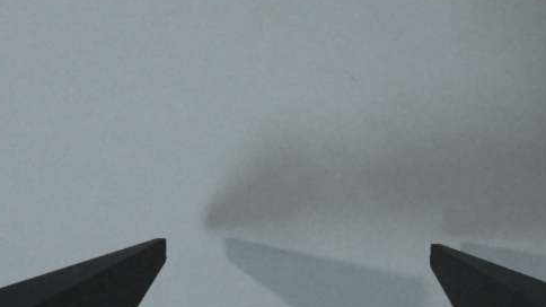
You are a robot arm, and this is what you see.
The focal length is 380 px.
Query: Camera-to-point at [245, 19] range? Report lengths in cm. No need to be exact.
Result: around 15 cm
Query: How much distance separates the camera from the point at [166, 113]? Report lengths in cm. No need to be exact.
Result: around 16 cm
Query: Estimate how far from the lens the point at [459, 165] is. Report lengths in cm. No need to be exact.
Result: around 15 cm
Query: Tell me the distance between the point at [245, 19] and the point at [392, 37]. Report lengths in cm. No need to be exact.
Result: around 6 cm
